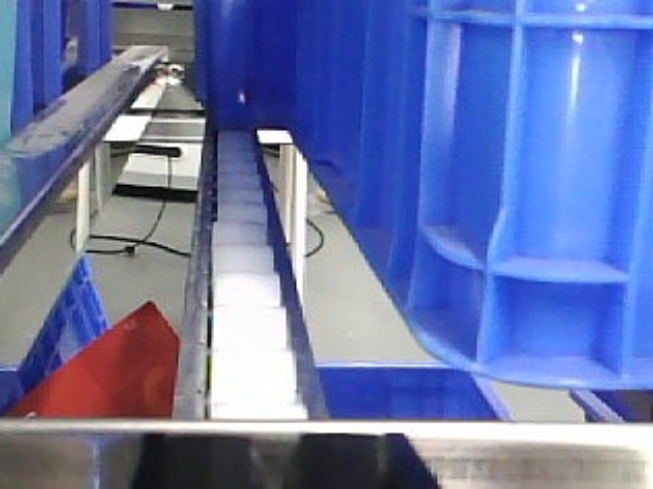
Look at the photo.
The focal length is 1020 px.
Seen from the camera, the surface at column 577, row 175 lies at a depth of 24.4 centimeters.
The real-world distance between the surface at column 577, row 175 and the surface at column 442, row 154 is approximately 4.4 centimeters.
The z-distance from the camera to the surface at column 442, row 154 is 27.8 centimeters.
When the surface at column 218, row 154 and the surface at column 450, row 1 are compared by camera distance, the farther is the surface at column 218, row 154.
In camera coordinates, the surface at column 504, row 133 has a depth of 24.1 centimeters.
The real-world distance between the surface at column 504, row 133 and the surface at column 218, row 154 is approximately 40.0 centimeters.
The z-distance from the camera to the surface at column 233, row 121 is 68.0 centimeters.
